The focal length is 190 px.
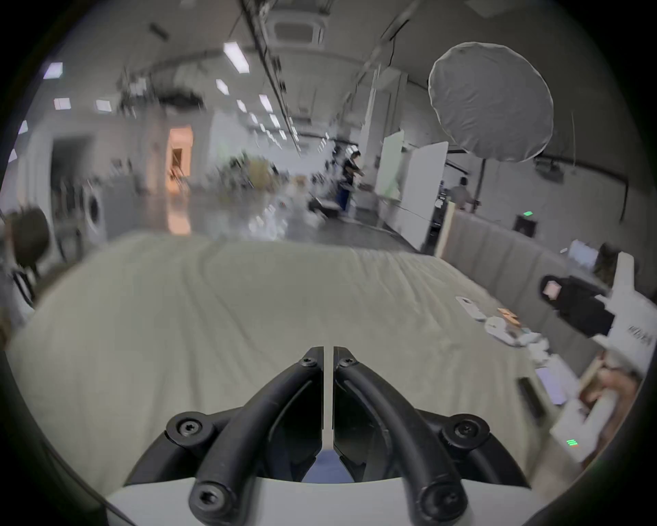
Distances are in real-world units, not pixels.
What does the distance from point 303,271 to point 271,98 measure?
303.78 inches

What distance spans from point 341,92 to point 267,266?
803.1 centimetres

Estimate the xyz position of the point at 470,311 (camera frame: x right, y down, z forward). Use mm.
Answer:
(543, 180, 605)

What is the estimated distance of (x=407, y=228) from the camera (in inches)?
128.67

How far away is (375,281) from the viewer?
731mm

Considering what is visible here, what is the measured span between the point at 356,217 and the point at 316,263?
401.0 centimetres

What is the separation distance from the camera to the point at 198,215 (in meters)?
3.082

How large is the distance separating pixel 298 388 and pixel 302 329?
389 millimetres

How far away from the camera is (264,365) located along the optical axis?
0.330m

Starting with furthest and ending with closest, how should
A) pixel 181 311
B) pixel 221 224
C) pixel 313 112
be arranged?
pixel 313 112 > pixel 221 224 > pixel 181 311

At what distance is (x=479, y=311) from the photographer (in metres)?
0.595

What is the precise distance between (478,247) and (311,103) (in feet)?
25.381

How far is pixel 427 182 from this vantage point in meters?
2.615

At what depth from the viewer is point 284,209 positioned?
4326mm

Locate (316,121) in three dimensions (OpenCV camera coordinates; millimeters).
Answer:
(-461, -5313, 5976)

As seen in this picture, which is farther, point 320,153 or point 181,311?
point 320,153

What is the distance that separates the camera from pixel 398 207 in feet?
12.184

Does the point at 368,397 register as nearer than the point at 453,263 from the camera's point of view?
Yes

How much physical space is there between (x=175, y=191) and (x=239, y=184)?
2403 mm

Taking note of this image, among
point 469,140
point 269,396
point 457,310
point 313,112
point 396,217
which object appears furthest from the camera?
point 313,112

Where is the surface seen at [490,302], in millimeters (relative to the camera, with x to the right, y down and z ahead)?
(738, 177, 680)

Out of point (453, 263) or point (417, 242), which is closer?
point (453, 263)

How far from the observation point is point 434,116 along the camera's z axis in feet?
16.629
